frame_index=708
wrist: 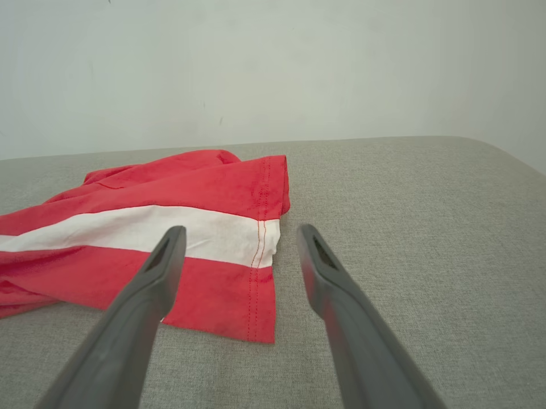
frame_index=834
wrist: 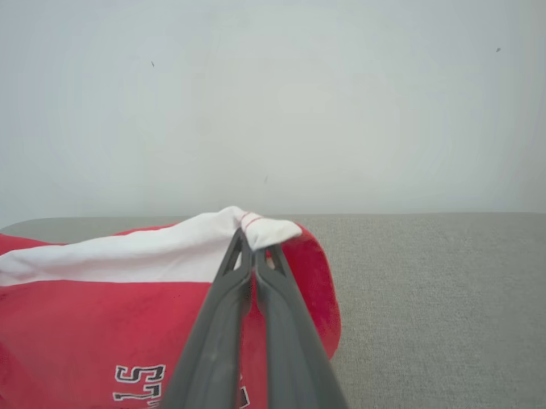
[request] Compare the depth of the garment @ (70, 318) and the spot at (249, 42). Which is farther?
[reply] The spot at (249, 42)
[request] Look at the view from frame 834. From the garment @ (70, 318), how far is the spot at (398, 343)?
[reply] 24.4 centimeters
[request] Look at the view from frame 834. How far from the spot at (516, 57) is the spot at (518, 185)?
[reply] 21.5 centimeters
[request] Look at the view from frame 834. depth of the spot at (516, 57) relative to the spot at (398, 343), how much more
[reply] 20.3 centimeters
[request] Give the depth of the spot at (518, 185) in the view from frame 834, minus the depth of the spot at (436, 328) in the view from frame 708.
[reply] 31.3 centimeters
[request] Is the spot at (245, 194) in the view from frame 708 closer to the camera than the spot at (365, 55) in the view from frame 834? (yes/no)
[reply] Yes
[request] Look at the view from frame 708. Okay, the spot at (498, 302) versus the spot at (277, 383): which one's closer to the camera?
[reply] The spot at (277, 383)
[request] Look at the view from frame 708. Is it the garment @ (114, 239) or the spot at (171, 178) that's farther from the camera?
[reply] The spot at (171, 178)
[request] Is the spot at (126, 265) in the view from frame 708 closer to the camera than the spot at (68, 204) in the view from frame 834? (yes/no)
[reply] Yes
